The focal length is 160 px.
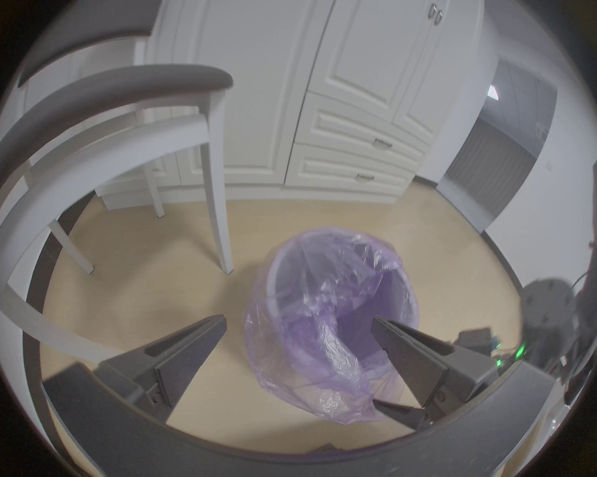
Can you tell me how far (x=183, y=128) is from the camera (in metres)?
0.14

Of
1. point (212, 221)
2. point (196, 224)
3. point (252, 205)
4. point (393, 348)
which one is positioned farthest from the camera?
point (252, 205)

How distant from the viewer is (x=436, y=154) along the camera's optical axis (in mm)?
1392

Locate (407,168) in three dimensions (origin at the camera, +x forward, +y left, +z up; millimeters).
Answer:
(753, -611, 396)

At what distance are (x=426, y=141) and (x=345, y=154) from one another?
1.688 feet

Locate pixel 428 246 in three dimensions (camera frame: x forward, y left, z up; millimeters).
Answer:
(768, -749, -44)

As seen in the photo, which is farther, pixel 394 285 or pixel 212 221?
pixel 212 221

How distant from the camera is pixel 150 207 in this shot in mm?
504

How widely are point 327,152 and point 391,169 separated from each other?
40.4cm

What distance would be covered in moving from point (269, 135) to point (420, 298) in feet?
2.67

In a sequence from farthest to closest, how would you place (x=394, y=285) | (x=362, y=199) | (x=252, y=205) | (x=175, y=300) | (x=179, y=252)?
(x=362, y=199) → (x=252, y=205) → (x=179, y=252) → (x=175, y=300) → (x=394, y=285)

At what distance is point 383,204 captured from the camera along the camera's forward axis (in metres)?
0.95

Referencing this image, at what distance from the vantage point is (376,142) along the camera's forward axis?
1.928ft

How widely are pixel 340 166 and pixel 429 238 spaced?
73.1 centimetres

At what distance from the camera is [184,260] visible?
0.42m

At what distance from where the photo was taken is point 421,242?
0.78 meters

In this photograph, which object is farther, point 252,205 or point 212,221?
point 252,205

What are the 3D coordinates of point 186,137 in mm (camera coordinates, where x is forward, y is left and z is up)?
(147, 132, 120)

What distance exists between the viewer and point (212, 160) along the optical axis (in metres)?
0.20

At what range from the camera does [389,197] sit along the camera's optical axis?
0.92m

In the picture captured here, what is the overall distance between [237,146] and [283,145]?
0.16 m

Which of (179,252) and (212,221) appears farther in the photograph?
(179,252)

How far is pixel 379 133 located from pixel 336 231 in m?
0.58
